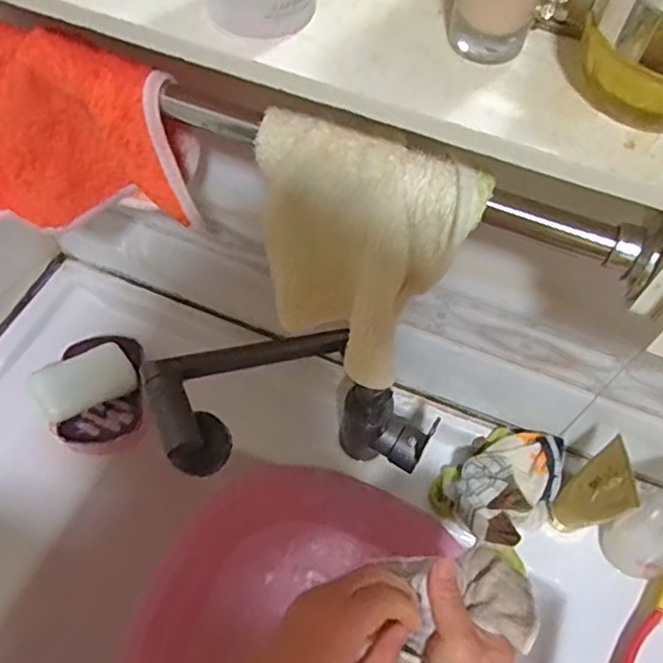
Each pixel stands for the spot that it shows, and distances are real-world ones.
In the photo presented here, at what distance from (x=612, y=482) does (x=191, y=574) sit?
0.43 m

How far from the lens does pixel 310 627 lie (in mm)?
356

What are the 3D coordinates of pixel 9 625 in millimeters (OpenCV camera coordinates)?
(-318, 290, 603)

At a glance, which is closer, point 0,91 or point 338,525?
point 0,91

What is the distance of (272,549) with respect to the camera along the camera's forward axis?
68.7 centimetres

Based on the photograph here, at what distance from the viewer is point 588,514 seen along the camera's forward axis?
57.6 cm

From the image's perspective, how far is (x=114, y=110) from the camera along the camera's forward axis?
34.7cm

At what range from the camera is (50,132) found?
0.39 metres

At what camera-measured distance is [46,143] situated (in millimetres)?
397

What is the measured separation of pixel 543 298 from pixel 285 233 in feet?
0.73

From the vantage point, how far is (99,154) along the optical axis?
1.369 ft

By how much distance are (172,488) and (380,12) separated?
0.53 metres

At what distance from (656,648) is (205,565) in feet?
1.52

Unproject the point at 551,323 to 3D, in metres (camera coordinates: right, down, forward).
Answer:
(0.178, -0.007, 0.496)

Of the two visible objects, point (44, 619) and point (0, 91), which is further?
point (44, 619)

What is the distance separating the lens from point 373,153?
0.31 meters

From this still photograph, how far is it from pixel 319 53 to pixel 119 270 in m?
0.54

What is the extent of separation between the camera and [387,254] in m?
0.33

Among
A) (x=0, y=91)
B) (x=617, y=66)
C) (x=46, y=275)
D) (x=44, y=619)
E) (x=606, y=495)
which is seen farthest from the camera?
(x=46, y=275)

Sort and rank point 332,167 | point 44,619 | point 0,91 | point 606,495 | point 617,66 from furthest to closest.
point 44,619
point 606,495
point 0,91
point 332,167
point 617,66

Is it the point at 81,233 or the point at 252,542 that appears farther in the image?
the point at 81,233

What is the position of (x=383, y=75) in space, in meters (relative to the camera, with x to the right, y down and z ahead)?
(0.023, -0.113, 0.271)

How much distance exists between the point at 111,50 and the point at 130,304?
426mm
